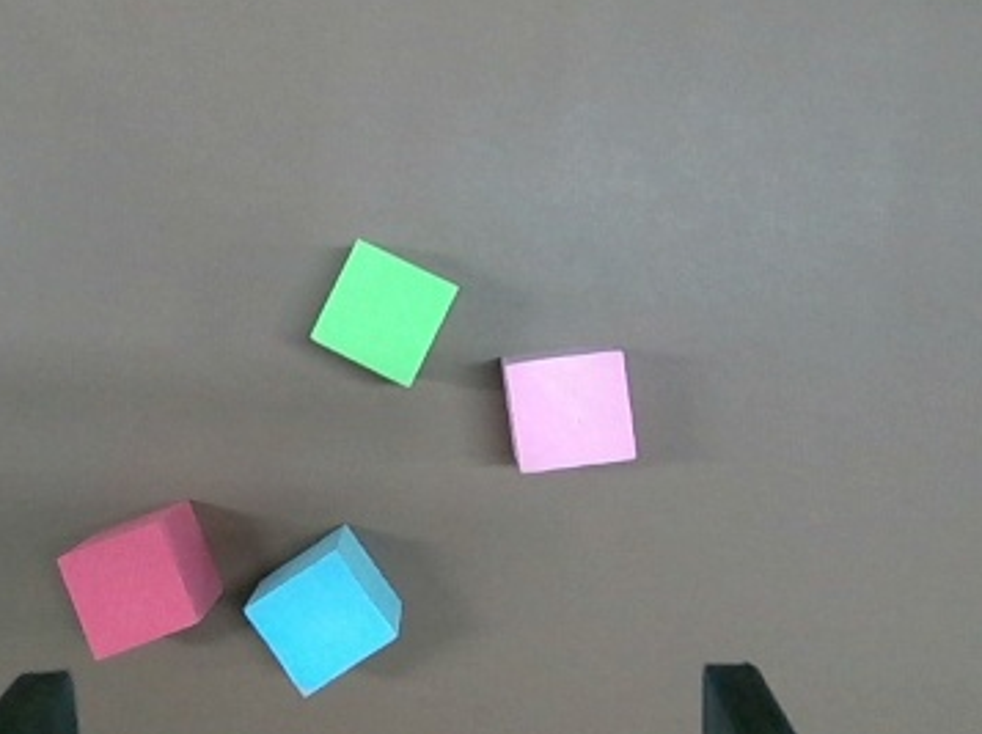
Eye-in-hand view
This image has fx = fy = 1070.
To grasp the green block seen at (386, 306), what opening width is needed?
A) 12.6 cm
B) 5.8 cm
B) 5.8 cm
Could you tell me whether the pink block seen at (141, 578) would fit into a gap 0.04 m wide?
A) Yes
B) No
B) No
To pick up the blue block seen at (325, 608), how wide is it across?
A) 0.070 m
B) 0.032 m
A) 0.070 m
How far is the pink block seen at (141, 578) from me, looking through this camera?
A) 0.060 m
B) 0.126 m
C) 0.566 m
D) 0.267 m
C) 0.566 m
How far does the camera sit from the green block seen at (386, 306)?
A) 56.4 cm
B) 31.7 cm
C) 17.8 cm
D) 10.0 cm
A) 56.4 cm
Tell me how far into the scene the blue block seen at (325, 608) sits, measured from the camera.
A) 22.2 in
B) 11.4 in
A) 22.2 in
